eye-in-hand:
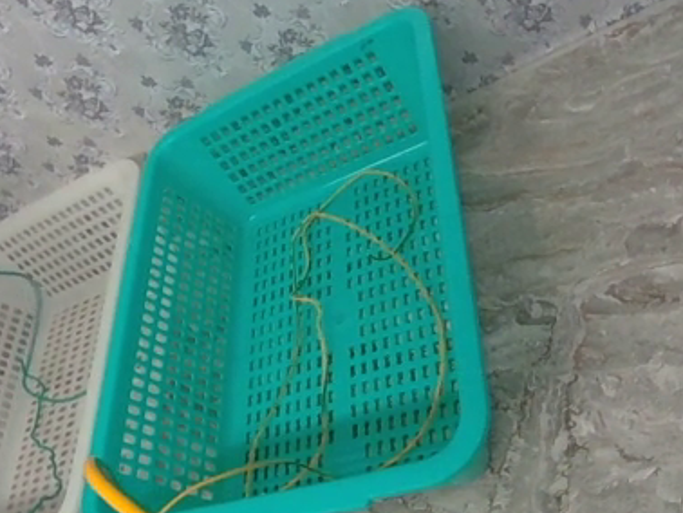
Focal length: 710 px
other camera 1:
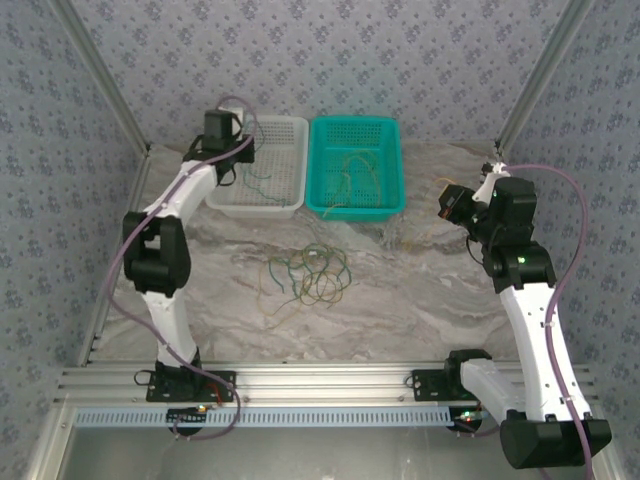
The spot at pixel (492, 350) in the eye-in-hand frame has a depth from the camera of 454 mm.
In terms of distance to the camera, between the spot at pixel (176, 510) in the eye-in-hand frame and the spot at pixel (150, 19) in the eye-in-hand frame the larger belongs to the spot at pixel (150, 19) in the eye-in-hand frame.
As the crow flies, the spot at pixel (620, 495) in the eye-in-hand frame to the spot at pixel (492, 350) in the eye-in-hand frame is 116 mm.
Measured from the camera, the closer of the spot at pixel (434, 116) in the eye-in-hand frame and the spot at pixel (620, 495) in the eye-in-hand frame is the spot at pixel (620, 495) in the eye-in-hand frame.
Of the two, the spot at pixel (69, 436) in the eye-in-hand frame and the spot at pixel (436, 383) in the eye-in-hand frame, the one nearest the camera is the spot at pixel (436, 383) in the eye-in-hand frame.
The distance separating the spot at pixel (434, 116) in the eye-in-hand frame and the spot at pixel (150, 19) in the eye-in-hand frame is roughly 248 mm.
